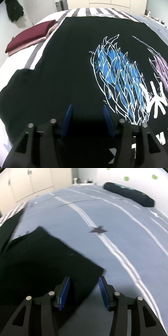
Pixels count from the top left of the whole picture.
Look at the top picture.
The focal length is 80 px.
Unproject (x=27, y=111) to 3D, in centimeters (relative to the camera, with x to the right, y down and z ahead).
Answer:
(-11.1, 5.3, 12.0)

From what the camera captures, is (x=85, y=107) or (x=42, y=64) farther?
(x=42, y=64)

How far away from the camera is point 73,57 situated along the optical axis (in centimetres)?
17.1

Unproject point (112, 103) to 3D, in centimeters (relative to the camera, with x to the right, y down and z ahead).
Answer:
(4.3, 2.9, 11.3)

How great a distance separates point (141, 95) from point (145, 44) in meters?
0.204

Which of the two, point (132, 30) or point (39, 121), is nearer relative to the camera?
point (39, 121)

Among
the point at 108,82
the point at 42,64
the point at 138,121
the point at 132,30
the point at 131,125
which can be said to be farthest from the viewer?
the point at 132,30

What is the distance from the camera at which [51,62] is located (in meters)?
0.170

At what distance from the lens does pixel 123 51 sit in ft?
0.554

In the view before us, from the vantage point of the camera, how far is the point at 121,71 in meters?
0.140

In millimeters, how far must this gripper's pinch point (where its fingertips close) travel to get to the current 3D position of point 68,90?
41

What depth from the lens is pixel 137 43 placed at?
190 mm

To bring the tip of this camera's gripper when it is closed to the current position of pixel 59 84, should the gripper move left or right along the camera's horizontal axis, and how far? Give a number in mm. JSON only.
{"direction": "left", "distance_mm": 50}

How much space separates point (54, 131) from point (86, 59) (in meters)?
0.143

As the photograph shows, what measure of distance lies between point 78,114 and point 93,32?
25.4 cm

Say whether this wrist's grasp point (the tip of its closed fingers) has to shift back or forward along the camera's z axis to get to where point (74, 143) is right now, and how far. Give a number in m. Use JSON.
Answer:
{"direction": "back", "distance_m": 0.038}

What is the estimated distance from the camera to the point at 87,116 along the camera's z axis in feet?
0.361

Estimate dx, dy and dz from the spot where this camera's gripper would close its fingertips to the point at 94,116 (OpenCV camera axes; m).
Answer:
(0.008, 0.011, -0.021)

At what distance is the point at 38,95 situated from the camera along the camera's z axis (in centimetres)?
13.4

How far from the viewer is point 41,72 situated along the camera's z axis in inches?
6.23

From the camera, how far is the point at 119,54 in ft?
0.532

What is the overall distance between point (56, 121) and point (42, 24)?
429 mm

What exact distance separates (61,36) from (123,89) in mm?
249

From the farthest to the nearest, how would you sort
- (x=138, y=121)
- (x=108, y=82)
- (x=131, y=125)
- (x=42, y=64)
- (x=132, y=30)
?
(x=132, y=30) → (x=42, y=64) → (x=108, y=82) → (x=138, y=121) → (x=131, y=125)

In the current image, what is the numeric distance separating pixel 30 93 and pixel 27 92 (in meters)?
0.011

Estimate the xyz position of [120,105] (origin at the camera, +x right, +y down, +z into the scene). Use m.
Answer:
(0.055, 0.033, 0.110)

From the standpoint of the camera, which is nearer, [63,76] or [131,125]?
[131,125]
